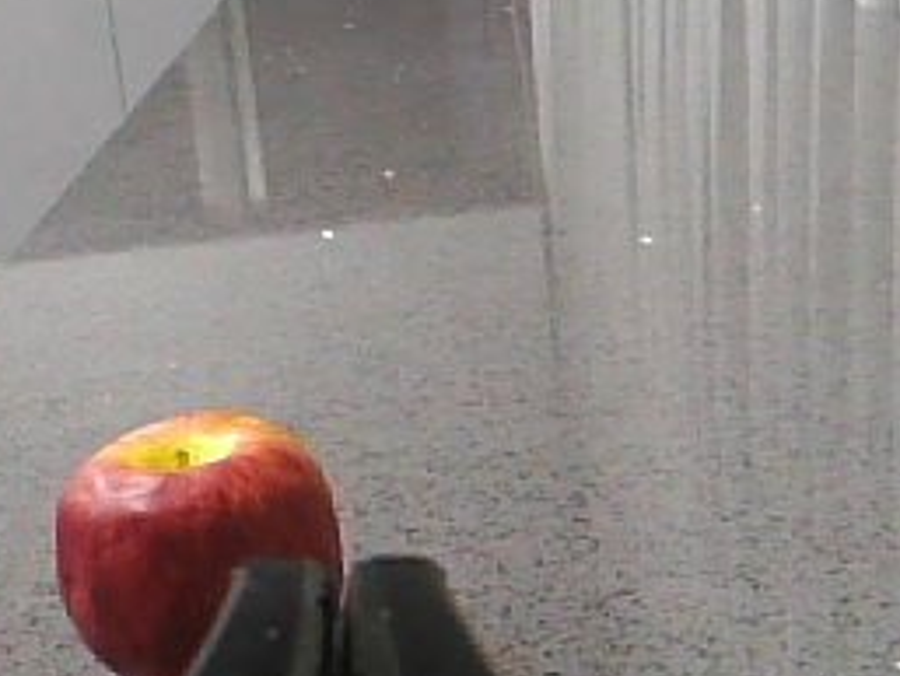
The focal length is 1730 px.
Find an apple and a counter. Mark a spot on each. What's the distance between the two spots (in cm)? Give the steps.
Apple: at (180, 541), depth ≈ 40.5 cm
Counter: at (800, 520), depth ≈ 50.3 cm
Gap across the image ≈ 17.1 cm
Depth gap = 50.3 - 40.5 = 9.8 cm
Straight-line distance = √(gap across the image² + depth gap²) = √(17.1² + 9.8²) = 19.7 cm
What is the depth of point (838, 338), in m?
0.661
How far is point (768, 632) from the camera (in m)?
0.440
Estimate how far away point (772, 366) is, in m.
0.639
